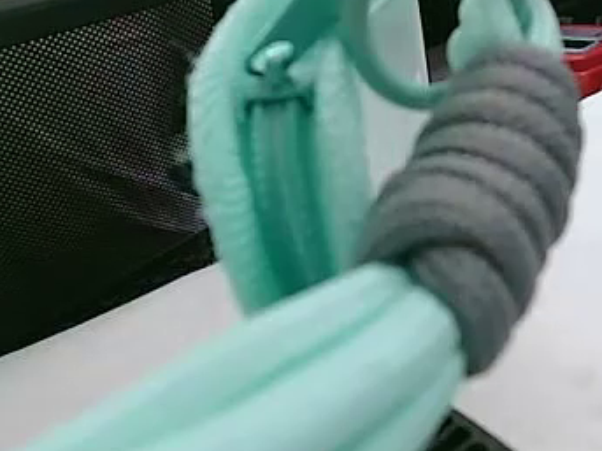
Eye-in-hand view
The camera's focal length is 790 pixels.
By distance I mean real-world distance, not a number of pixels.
Operator: distance the spot at pixel (102, 21) and the spot at pixel (569, 420)
Tell me briefly.
Robot: About 395 millimeters.
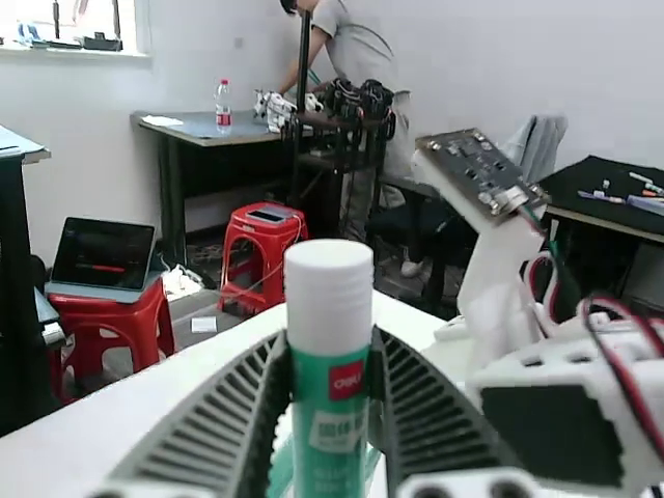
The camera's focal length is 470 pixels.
Operator: distance the upright glue stick seen at (328, 312) and the spot at pixel (131, 155)
Tell me briefly.
Robot: About 2566 millimeters.
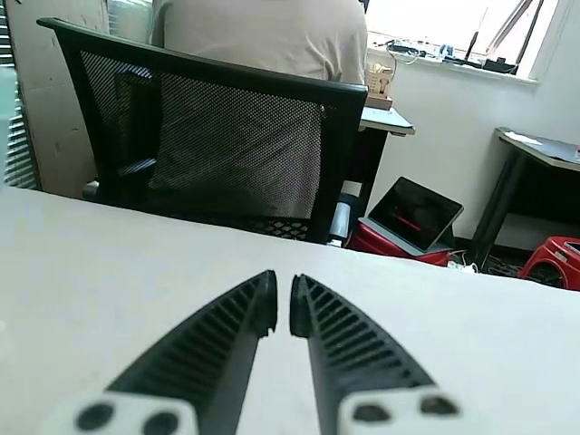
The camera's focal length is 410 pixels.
Operator: distance the spot at pixel (401, 188) and the spot at pixel (148, 228)
Tell me briefly.
Robot: About 1388 millimeters.
